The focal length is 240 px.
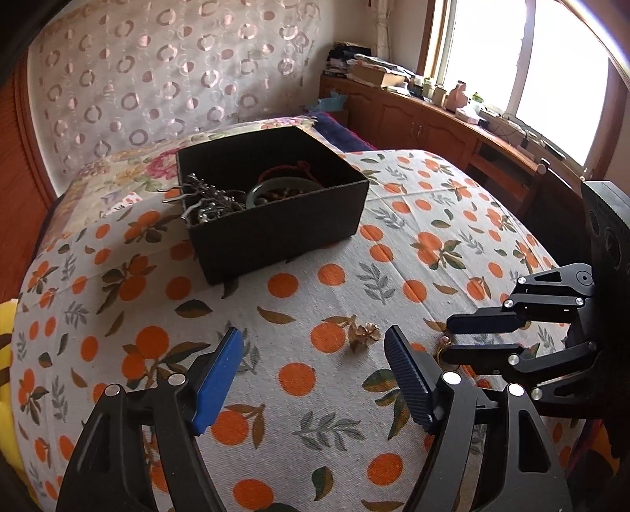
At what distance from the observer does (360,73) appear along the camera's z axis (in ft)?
4.450

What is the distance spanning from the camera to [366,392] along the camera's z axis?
127mm

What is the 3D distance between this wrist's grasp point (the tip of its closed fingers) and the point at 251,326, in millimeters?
43

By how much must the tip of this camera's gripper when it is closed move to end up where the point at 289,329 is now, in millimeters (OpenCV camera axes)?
(-16, 4, 18)

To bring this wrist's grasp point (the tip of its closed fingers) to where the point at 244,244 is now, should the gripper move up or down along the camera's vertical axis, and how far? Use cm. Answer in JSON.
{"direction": "up", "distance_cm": 5.0}

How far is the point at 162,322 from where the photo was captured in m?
0.139

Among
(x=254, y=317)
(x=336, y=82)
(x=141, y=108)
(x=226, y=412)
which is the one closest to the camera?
(x=226, y=412)

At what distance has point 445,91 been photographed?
1.106 metres

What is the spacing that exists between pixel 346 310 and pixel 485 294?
13.6 cm

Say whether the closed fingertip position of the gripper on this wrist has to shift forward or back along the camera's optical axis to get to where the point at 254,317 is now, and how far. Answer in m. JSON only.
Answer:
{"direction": "forward", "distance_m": 0.021}

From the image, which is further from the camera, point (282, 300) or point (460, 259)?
point (460, 259)

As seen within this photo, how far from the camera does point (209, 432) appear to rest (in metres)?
0.102

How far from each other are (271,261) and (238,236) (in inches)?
1.58

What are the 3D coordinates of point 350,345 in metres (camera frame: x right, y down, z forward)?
(0.022, 0.048, 0.146)

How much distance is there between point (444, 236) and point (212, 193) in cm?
22.6

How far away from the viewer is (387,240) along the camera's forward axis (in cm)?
20.9

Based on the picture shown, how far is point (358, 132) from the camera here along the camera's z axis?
1647mm

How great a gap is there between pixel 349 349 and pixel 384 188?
0.198 metres

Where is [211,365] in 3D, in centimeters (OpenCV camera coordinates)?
(-4.0, 3.7, 8.2)

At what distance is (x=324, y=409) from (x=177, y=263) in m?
0.151

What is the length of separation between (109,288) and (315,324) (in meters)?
0.173

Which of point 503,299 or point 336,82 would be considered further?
point 336,82

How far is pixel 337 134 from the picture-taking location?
1.077m

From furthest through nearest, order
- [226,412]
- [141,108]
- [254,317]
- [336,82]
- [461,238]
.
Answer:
[336,82], [141,108], [461,238], [254,317], [226,412]

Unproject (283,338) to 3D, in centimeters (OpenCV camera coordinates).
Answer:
(-1.9, 4.3, 14.5)

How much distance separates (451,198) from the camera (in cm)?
27.7

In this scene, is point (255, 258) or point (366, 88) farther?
point (366, 88)
